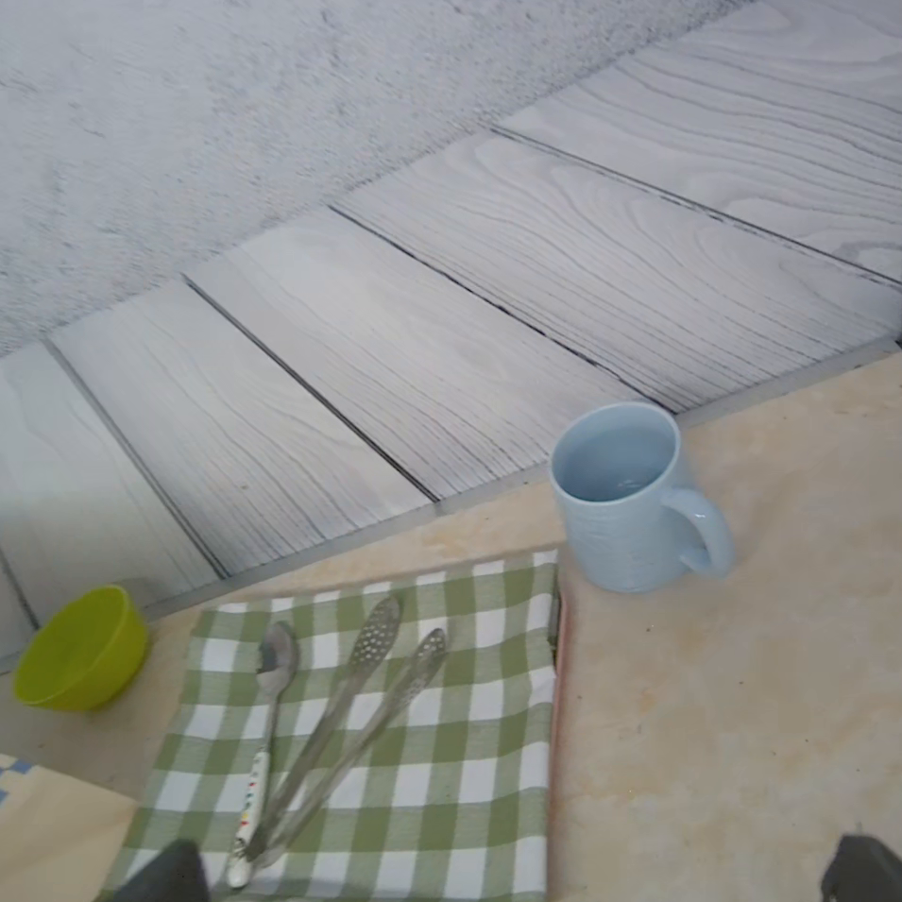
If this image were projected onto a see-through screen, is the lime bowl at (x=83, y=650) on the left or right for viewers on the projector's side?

Left.

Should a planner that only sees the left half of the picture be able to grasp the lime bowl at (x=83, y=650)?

Yes.

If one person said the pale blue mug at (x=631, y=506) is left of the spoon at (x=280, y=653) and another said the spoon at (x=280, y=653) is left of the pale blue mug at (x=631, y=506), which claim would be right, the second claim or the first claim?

The second claim.

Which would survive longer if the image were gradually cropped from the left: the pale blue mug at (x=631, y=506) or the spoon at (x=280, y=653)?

The pale blue mug.

